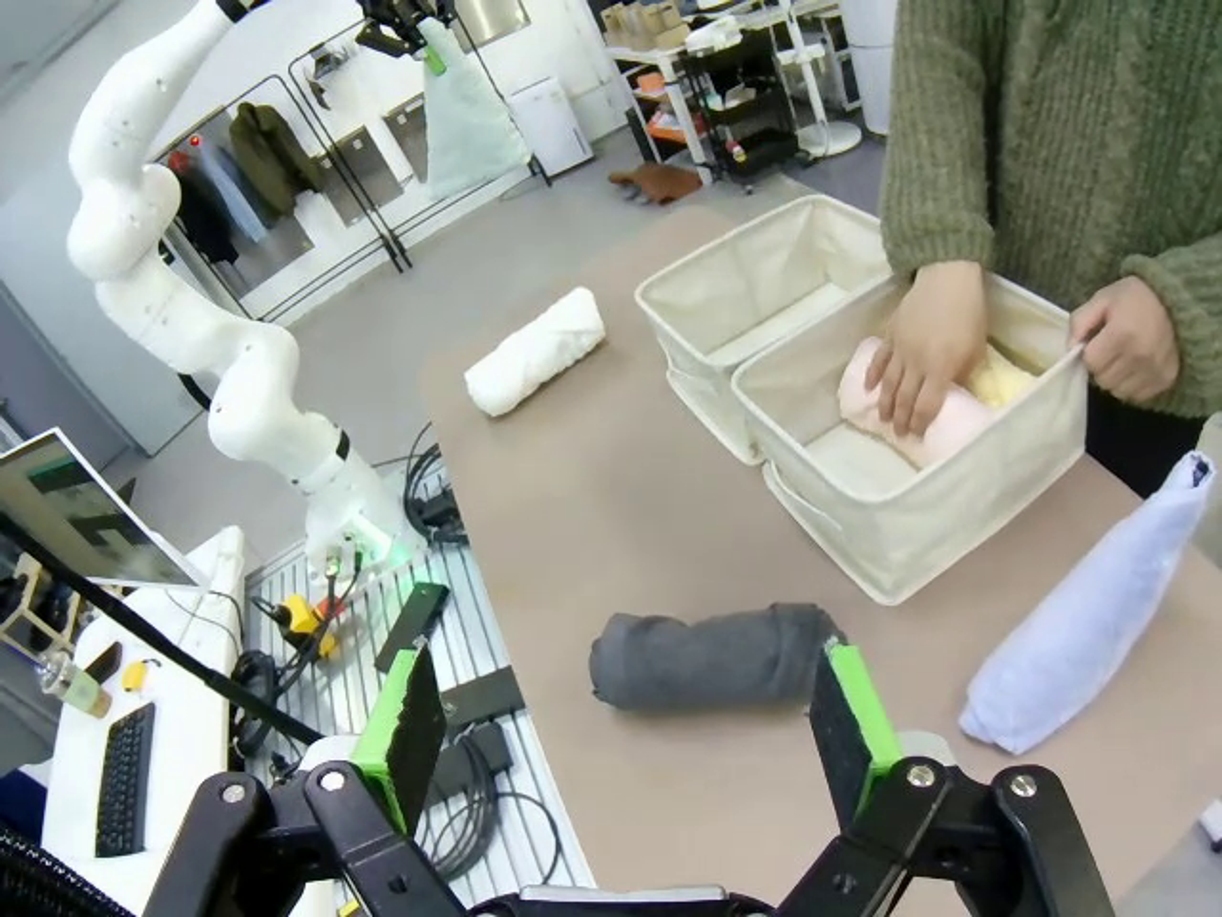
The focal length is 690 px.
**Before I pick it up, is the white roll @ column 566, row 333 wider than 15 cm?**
no

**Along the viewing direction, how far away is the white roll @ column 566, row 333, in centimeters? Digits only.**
94.8

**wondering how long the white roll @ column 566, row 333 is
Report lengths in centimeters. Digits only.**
21.6

